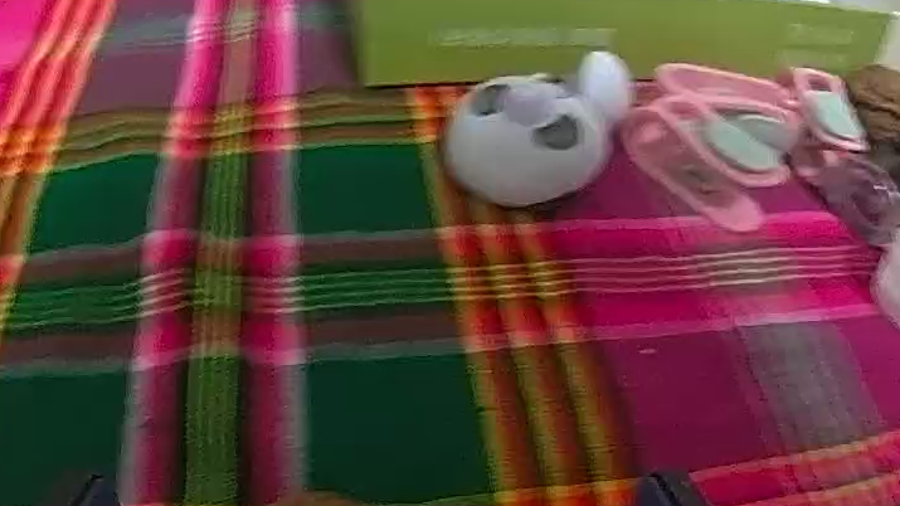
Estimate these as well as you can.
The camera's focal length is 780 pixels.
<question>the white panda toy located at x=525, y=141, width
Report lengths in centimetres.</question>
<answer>Around 3.4 centimetres across.</answer>
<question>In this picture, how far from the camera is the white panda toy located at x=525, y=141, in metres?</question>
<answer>I'd estimate 0.198 metres.</answer>
